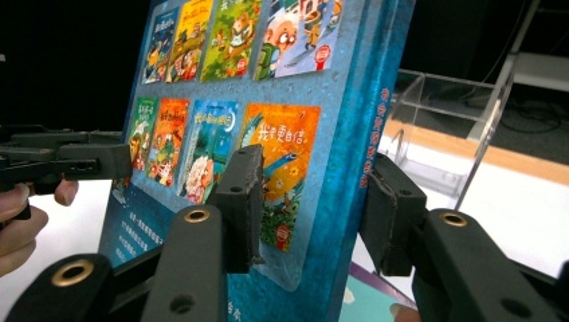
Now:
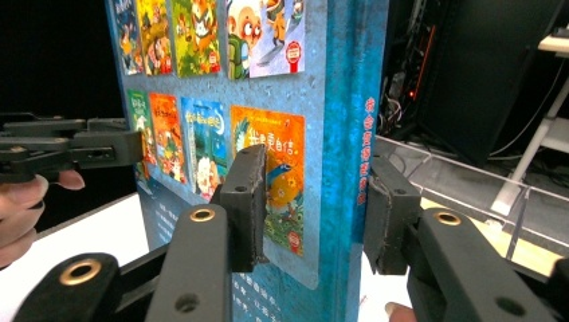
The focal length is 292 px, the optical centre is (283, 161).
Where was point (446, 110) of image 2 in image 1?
[420, 57]
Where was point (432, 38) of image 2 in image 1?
out of view
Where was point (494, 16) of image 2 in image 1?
out of view
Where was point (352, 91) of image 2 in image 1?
moved
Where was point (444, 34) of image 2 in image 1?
out of view
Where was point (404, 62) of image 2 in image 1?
hidden
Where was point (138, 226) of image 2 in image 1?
hidden
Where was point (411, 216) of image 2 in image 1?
on the gripper
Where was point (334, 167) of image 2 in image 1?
moved
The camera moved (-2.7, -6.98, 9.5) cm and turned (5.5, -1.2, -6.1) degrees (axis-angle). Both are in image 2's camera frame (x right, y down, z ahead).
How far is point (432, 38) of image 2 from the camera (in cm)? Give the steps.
Same point in image 1: out of view, so can't triangulate
Depth by eye ≈ 165.3 cm
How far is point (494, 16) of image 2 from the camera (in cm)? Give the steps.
Same point in image 1: out of view, so can't triangulate
Depth by eye ≈ 132.1 cm
